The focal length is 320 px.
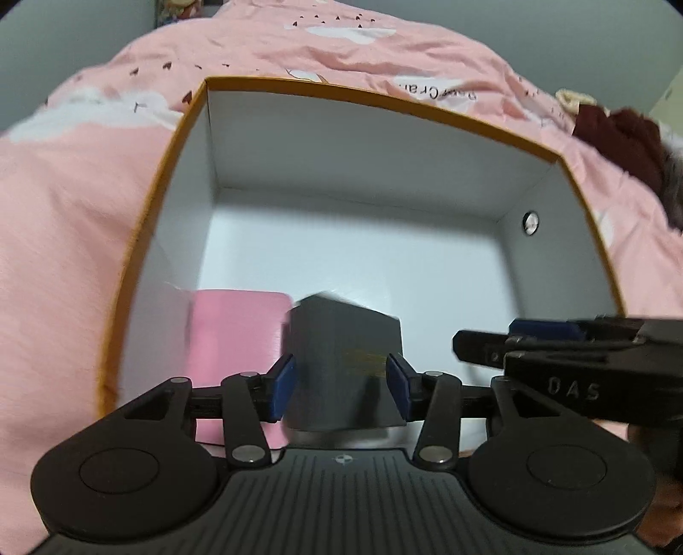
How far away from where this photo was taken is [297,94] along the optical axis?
18.3 cm

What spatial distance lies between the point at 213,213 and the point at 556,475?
0.277 meters

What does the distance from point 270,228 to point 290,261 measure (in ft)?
0.114

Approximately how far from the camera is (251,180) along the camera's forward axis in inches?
10.07

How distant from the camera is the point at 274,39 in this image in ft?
1.319

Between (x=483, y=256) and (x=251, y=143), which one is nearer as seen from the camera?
(x=251, y=143)

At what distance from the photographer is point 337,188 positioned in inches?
10.70

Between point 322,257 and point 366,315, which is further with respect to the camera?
point 322,257

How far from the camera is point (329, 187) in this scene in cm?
27.0

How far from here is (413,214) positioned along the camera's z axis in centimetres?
29.8

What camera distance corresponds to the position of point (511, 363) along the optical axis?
0.370 feet

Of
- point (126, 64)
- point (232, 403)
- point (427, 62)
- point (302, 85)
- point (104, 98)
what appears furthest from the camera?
point (427, 62)

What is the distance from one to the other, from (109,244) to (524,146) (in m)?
0.305

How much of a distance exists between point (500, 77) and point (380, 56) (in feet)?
0.944

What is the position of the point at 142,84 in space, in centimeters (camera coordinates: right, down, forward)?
(-20.9, -20.5, 22.9)

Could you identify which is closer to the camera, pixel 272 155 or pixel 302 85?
pixel 302 85

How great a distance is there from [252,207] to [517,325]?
23.3 cm

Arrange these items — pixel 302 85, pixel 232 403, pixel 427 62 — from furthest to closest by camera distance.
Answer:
1. pixel 427 62
2. pixel 302 85
3. pixel 232 403

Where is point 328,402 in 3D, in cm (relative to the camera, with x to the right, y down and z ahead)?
(-0.7, 5.6, 14.1)

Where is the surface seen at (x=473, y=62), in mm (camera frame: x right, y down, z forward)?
(263, -448, 490)

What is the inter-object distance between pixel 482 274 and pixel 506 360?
0.193 metres

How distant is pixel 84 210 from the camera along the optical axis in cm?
12.5

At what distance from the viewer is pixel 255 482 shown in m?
0.051
